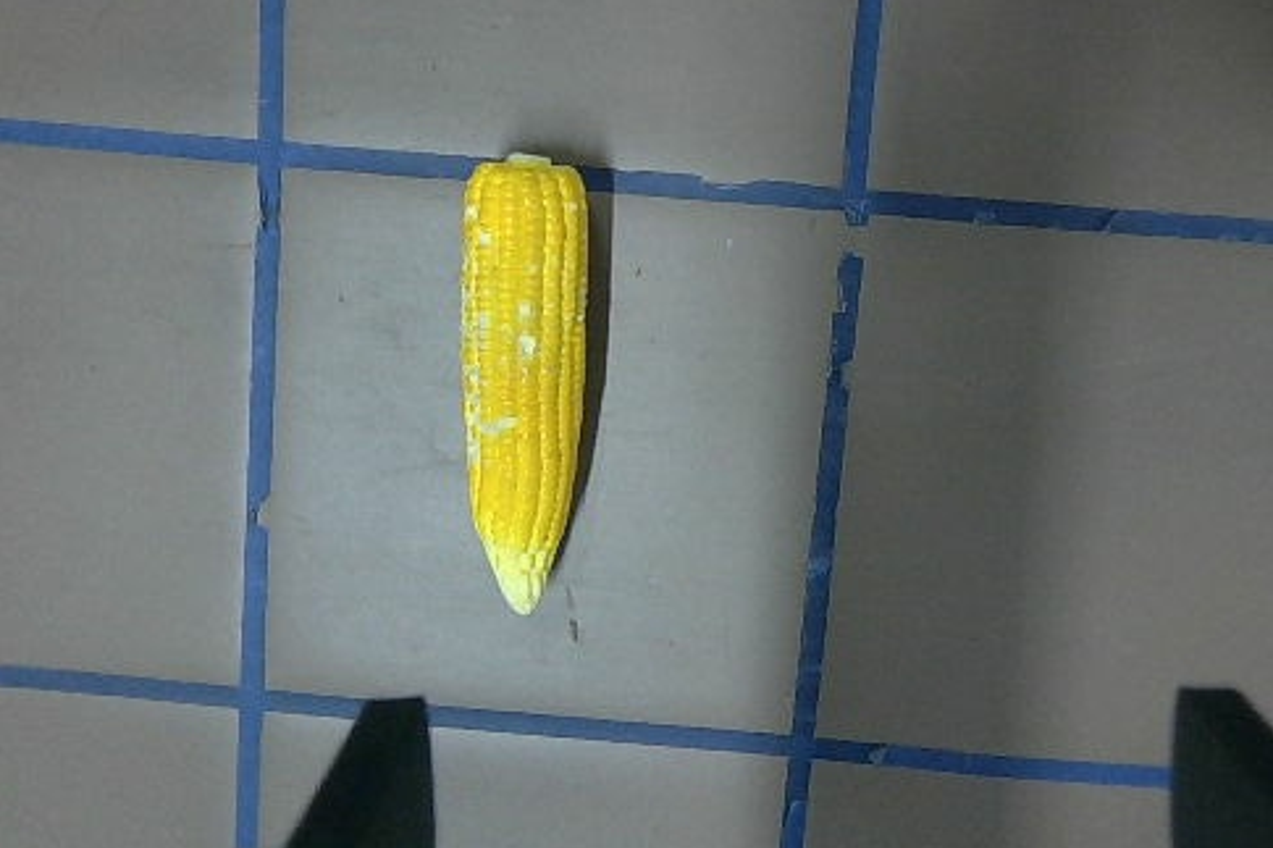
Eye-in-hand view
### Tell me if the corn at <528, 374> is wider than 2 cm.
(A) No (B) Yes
B

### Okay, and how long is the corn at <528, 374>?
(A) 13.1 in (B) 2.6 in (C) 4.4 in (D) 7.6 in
D

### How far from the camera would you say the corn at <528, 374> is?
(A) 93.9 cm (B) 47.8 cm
B

